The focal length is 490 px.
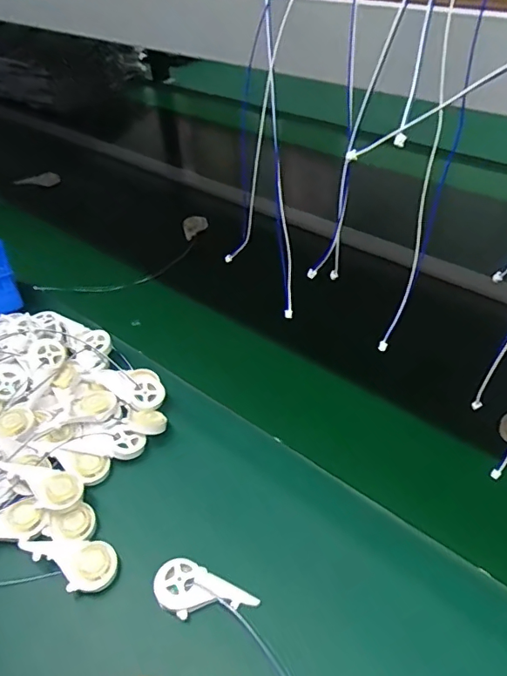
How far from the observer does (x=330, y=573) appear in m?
0.460

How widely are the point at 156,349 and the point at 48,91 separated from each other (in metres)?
1.055

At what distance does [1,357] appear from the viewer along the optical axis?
2.032 ft

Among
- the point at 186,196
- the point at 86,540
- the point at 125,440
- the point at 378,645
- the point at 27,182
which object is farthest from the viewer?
the point at 186,196

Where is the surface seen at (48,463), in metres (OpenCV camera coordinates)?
(-0.225, 0.138, 0.535)

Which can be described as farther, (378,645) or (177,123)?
(177,123)

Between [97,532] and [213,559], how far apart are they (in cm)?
12.5

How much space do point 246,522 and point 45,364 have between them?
0.315 metres

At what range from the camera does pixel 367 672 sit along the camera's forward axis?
0.417m

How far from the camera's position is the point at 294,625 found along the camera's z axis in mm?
438

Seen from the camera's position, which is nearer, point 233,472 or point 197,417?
point 233,472

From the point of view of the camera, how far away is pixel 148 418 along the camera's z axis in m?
0.578

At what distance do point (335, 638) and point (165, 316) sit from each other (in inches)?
19.64

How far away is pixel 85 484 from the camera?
1.742ft

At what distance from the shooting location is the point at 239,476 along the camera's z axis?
0.527m

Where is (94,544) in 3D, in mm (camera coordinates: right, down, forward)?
(-158, 205, 484)

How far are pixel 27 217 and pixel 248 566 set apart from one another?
2.924ft

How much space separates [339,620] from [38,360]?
17.51 inches

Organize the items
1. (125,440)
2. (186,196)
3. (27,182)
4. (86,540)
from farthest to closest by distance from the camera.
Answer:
(186,196) > (27,182) > (125,440) > (86,540)

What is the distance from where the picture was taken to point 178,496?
51.8 cm

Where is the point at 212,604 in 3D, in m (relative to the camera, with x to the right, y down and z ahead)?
(-0.038, 0.243, 0.444)

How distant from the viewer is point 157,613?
44.3 centimetres

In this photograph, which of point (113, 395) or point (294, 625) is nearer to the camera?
point (294, 625)
